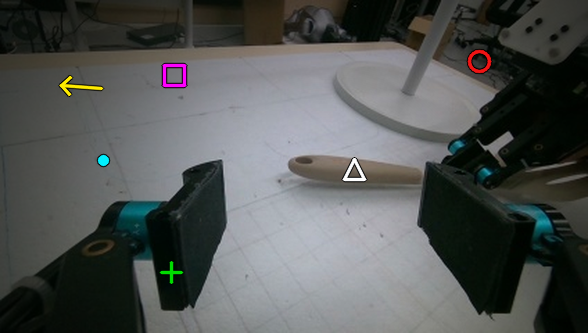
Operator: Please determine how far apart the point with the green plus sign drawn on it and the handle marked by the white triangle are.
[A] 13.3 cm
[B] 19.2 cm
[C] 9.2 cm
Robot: [B] 19.2 cm
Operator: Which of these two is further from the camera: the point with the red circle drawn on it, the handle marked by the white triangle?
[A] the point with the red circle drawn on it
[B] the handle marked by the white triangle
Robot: [A] the point with the red circle drawn on it
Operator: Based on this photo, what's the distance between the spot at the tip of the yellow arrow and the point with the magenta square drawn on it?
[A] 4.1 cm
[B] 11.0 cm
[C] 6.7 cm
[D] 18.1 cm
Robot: [B] 11.0 cm
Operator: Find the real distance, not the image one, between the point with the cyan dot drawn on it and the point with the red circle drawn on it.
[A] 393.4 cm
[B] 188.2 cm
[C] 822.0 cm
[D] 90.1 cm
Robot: [A] 393.4 cm
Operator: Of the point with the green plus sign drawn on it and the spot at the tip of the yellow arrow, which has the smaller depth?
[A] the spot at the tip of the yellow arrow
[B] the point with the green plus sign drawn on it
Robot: [B] the point with the green plus sign drawn on it
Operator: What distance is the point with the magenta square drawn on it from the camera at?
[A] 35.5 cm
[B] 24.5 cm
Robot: [A] 35.5 cm
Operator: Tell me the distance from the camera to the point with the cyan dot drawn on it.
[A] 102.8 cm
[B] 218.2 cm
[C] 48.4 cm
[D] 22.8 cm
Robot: [D] 22.8 cm
